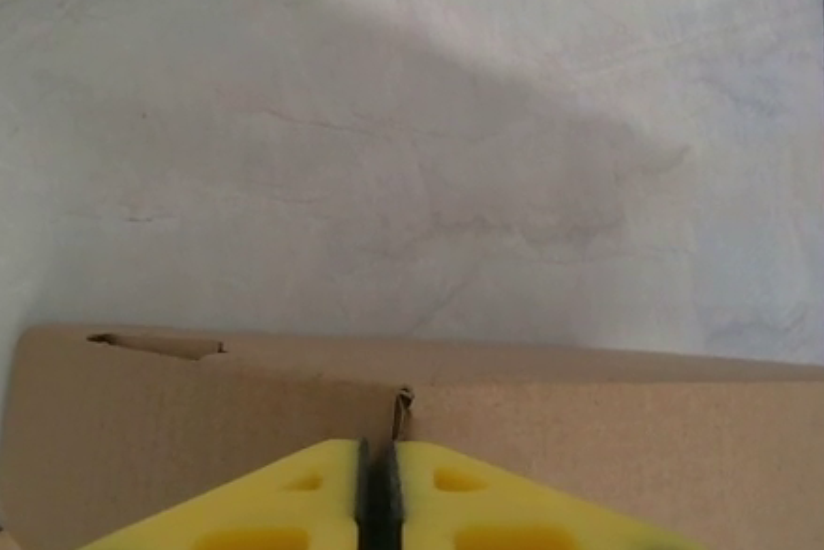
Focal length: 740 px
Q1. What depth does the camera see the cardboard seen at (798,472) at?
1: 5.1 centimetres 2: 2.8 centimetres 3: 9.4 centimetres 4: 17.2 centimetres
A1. 4: 17.2 centimetres

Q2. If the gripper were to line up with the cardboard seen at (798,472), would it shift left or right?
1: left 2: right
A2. 2: right

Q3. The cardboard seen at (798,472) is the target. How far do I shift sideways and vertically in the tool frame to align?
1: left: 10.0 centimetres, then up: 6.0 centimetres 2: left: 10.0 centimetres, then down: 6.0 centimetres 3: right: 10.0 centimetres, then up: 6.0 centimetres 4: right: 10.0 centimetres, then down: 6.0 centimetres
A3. 4: right: 10.0 centimetres, then down: 6.0 centimetres

